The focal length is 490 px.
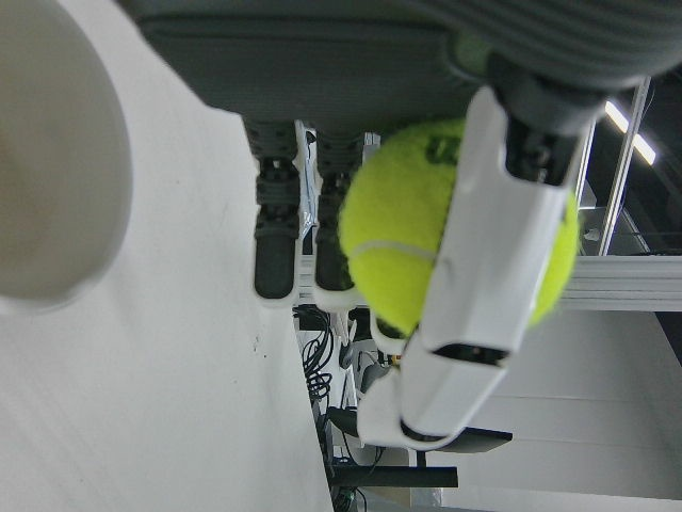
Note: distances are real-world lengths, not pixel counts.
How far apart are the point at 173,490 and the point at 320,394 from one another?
1.923ft

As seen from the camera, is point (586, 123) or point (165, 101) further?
point (165, 101)

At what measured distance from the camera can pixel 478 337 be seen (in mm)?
82

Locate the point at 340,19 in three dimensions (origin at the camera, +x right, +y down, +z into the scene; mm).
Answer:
(0, -35, 73)

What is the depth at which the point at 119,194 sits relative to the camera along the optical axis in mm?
181

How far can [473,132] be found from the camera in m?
0.076

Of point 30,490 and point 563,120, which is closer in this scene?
point 563,120

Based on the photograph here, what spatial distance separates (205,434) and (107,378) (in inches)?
6.24

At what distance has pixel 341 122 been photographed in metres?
0.101

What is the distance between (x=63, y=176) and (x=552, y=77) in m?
0.180

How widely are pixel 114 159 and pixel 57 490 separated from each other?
196 millimetres

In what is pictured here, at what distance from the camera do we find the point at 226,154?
0.486m

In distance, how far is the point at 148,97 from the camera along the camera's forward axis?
35.0 cm

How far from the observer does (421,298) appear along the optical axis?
4.06 inches

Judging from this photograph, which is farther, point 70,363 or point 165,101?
point 165,101

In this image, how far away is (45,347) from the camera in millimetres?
258

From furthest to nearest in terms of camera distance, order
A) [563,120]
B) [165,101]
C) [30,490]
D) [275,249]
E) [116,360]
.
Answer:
[165,101], [116,360], [30,490], [275,249], [563,120]

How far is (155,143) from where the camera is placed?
35.8 centimetres

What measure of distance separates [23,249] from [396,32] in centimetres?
16.7

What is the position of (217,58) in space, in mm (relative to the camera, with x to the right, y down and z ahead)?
(-21, -32, 82)

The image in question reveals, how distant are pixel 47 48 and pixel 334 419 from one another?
3.027 feet

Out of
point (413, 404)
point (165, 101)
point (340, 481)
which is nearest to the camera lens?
point (413, 404)

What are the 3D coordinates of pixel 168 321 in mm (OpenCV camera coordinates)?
(-134, 52, 379)
